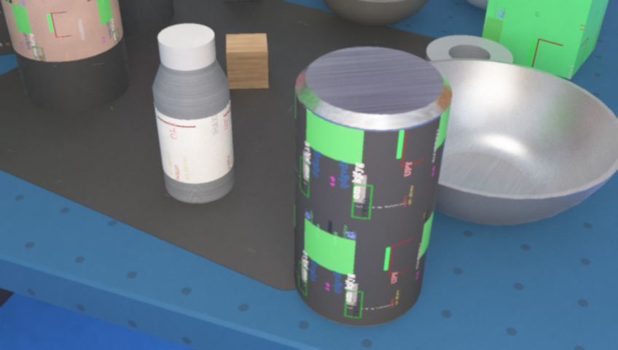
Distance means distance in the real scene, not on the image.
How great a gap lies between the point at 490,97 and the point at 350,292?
8.08 inches

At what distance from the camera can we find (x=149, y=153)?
45.7 centimetres

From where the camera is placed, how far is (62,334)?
1235 millimetres

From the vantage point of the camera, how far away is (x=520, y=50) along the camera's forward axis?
557mm

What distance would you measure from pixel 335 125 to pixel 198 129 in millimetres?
134

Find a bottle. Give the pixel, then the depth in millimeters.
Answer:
[193,115], 381 millimeters

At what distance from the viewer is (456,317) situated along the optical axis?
350mm

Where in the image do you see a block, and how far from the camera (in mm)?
(247, 60), 513 mm

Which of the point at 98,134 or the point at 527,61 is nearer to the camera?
the point at 98,134

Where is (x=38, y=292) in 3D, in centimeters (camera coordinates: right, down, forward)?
(-14.9, 6.5, 38.6)

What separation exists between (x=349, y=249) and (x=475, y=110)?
0.20m

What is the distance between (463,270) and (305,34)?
0.970 feet

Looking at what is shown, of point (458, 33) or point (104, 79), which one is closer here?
point (104, 79)

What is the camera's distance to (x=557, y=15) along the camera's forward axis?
52.6cm

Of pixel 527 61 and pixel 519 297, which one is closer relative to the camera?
pixel 519 297

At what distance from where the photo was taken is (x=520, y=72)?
0.46m

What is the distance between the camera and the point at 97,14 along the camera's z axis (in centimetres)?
46.7

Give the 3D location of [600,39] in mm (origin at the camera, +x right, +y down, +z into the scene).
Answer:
(253, -118, 606)

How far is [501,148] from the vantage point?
0.46 m
